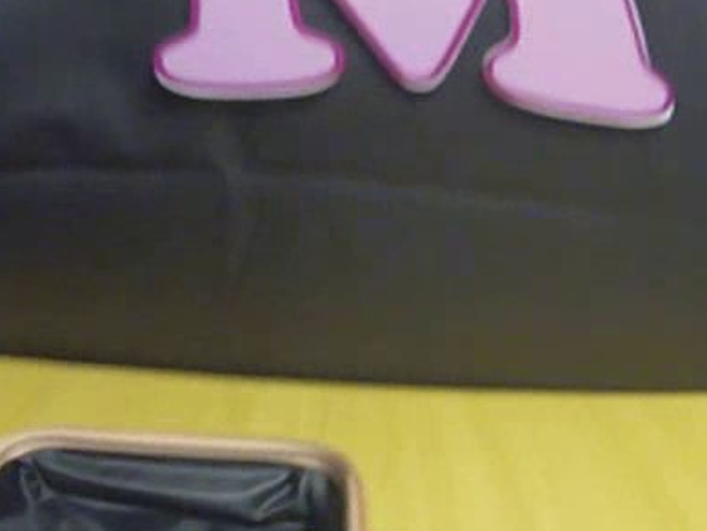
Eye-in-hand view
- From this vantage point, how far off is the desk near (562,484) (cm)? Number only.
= 38.0
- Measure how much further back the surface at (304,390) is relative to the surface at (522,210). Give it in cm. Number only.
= 6.7
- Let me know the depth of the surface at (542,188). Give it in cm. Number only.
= 40.5
